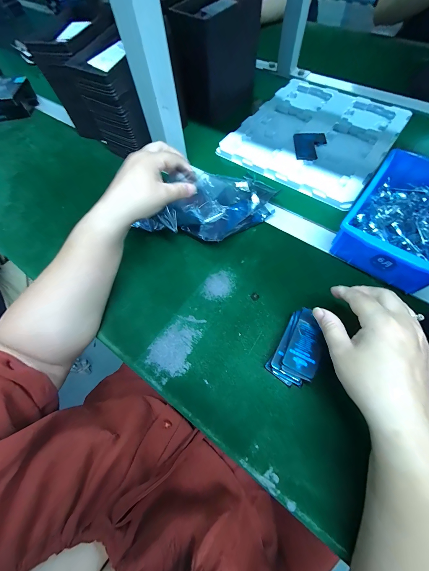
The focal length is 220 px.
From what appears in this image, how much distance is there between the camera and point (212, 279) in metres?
0.326

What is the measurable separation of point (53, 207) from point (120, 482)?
0.440m

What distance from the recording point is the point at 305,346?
0.251m

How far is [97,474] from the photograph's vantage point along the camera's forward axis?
0.641 ft

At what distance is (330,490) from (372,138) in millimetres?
585

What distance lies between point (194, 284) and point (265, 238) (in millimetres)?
137

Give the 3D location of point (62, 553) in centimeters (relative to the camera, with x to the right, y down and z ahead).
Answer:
(-11.3, 20.1, 16.5)

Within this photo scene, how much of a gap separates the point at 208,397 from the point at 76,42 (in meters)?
0.581

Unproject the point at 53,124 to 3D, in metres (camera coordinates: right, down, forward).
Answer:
(-0.387, -0.389, 0.531)

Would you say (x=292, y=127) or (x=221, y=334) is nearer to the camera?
(x=221, y=334)

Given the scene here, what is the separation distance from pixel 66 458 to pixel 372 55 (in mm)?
1122

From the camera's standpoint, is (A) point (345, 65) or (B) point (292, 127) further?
(A) point (345, 65)

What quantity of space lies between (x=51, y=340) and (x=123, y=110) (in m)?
0.372

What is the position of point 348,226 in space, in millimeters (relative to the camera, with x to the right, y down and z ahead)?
(171, -75, 282)

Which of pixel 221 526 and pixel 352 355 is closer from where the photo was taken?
pixel 352 355

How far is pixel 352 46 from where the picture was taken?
0.674m

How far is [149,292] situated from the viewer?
326mm

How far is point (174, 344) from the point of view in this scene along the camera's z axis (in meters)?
0.287

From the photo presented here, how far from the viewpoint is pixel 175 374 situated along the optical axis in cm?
27.0

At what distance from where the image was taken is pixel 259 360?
0.897 ft

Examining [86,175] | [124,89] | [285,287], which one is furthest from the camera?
[86,175]

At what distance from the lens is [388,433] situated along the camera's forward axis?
15.7 centimetres

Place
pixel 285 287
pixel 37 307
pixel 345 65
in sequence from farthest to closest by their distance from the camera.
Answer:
pixel 345 65
pixel 285 287
pixel 37 307
